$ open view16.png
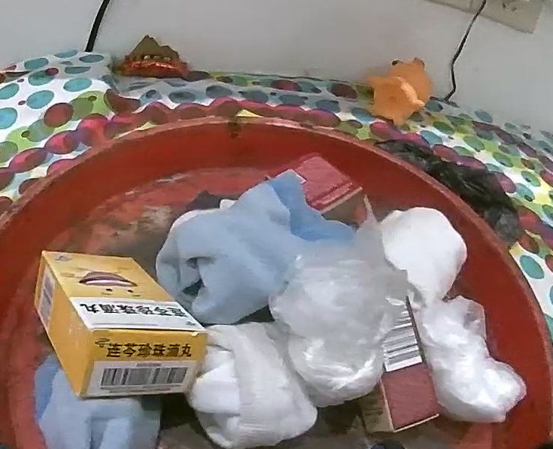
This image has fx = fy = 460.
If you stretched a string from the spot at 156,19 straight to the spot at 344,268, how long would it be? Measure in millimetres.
358
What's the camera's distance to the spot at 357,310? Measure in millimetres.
174
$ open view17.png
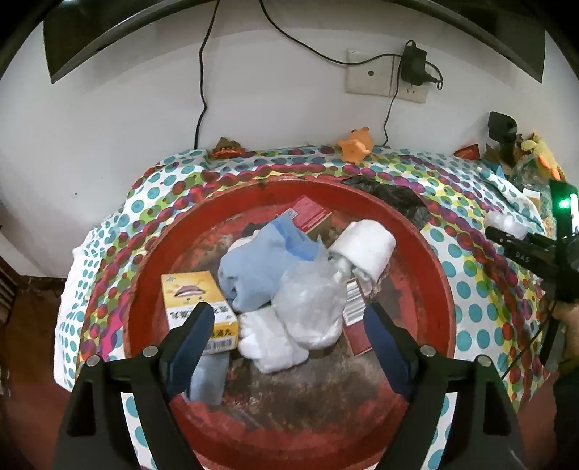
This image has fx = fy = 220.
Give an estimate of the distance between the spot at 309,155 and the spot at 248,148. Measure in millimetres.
124
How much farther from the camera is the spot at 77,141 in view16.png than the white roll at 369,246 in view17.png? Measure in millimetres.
147
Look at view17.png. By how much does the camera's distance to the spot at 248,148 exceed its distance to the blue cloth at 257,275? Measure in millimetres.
250
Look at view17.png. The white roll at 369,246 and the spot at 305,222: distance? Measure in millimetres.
68
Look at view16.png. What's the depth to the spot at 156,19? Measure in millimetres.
425
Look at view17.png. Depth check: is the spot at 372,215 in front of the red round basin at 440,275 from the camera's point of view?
No
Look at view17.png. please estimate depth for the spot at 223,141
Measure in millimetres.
382
